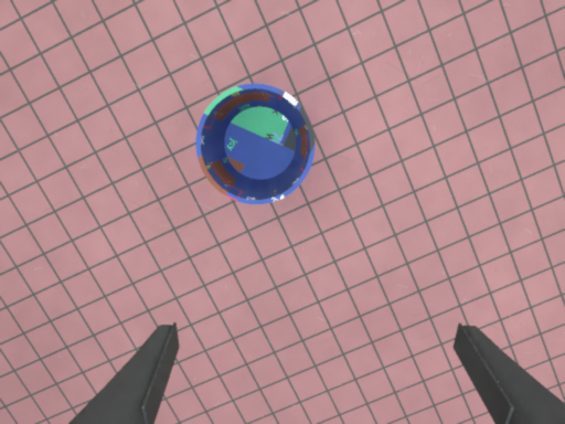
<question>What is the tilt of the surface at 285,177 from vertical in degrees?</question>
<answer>About 11°.</answer>
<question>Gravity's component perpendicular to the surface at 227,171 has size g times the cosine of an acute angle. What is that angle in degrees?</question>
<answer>About 79°.</answer>
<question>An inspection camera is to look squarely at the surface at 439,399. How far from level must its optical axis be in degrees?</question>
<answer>About 90°.</answer>
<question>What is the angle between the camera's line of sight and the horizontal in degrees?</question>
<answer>About 79°.</answer>
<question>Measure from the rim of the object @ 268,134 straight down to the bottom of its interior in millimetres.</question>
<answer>About 35 mm.</answer>
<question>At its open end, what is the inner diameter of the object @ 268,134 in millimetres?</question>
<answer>About 48 mm.</answer>
